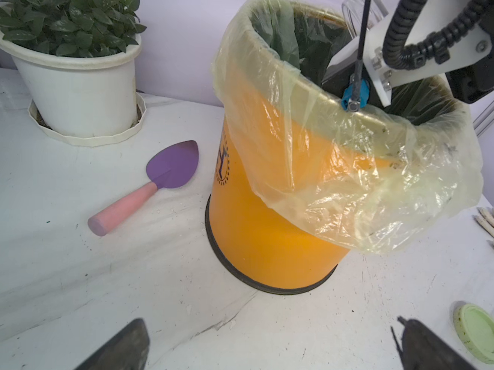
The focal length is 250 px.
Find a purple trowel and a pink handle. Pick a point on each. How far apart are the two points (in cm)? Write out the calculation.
Purple trowel: pixel (171, 166), depth ~ 41.8 cm
Pink handle: pixel (101, 224), depth ~ 30.0 cm
Gap across the image ~ 8.1 cm
Depth gap = 41.8 - 30.0 = 11.8 cm
Distance = sqrt(gap across the image**2 + depth gap**2) = sqrt(8.1**2 + 11.8**2) = 14.3 cm
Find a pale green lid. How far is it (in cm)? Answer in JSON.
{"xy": [479, 331], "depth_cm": 40.2}
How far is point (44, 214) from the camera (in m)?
0.321
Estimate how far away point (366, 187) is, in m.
0.173
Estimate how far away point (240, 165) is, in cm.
24.2
